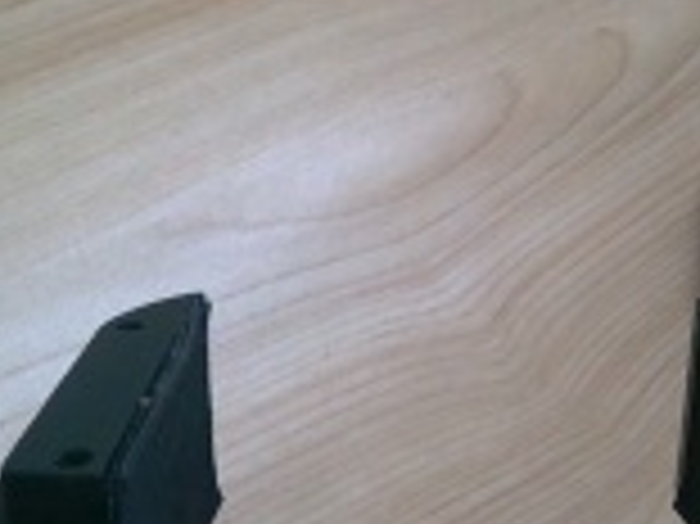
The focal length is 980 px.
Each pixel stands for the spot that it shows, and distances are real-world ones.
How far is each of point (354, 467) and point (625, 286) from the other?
3.23 inches

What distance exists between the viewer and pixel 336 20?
0.222m

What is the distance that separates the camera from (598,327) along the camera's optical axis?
21.4cm

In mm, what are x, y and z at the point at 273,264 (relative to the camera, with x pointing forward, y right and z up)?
(190, -15, -1)

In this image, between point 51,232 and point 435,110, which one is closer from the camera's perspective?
point 51,232

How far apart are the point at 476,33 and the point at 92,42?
0.301 ft

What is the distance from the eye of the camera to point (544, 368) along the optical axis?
20.3cm

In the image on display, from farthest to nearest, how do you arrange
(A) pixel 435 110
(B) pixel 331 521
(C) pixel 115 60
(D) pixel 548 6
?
(D) pixel 548 6, (A) pixel 435 110, (C) pixel 115 60, (B) pixel 331 521

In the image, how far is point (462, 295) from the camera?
8.01 inches

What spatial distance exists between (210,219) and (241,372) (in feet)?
0.102

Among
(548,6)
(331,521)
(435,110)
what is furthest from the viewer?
(548,6)

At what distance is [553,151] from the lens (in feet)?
0.757

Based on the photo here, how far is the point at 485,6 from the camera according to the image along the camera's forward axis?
0.243 metres

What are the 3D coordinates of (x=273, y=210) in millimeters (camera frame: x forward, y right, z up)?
(195, -15, 10)

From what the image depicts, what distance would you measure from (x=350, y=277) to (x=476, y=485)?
4.7cm

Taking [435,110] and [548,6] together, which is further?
[548,6]

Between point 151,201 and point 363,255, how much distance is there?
4.3 centimetres

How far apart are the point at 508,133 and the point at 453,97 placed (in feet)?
0.049

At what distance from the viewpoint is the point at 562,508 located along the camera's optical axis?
0.626 feet

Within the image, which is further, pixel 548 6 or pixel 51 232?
pixel 548 6

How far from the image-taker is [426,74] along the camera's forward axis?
226 mm

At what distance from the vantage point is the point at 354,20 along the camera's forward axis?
224 mm

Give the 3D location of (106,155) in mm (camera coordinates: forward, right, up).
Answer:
(186, -46, 20)
